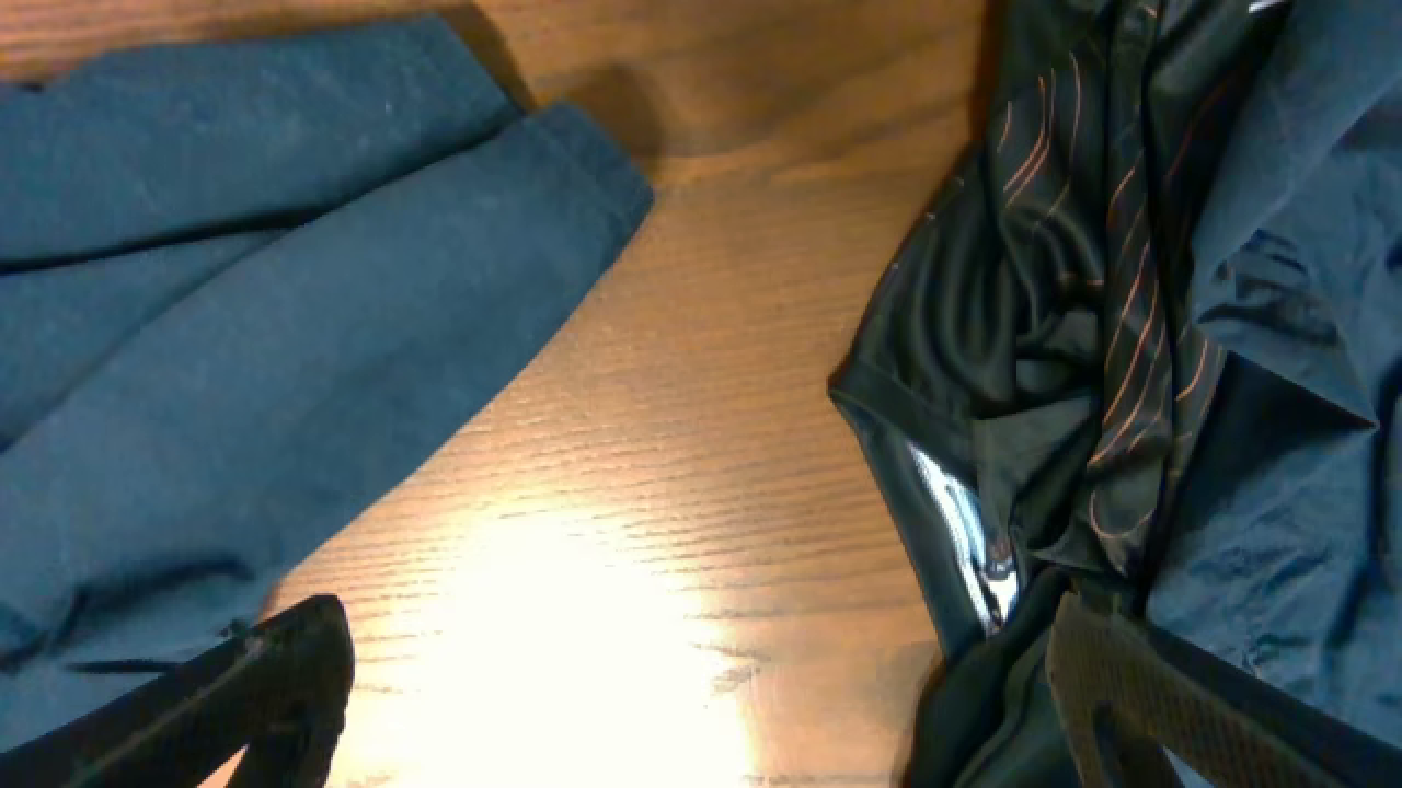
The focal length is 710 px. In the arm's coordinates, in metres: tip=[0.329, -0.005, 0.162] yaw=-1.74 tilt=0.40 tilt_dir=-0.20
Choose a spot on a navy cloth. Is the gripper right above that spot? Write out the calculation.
Navy cloth: at (309, 239)
Going straight down, the gripper lands at: (689, 469)
Error right in the picture ~ -0.134 m
Error up in the picture ~ 0.082 m
Picture right, in the arm's axes = (cos(yaw), sin(yaw)) = (cos(-1.74), sin(-1.74)) = (-0.168, -0.986)
Picture up, in the arm's axes = (-sin(yaw), cos(yaw)) = (0.986, -0.168)
Move = error right * picture right + error up * picture up = -0.134 * (-0.168, -0.986) + 0.082 * (0.986, -0.168) = (0.103, 0.118) m
Goal = tip + move = (0.329, -0.005) + (0.103, 0.118) = (0.432, 0.113) m
Distance to move = sqrt(0.103**2 + 0.118**2) = 0.157 m
Lined up (within 0.02 m)? 0.157 >= 0.02, so no
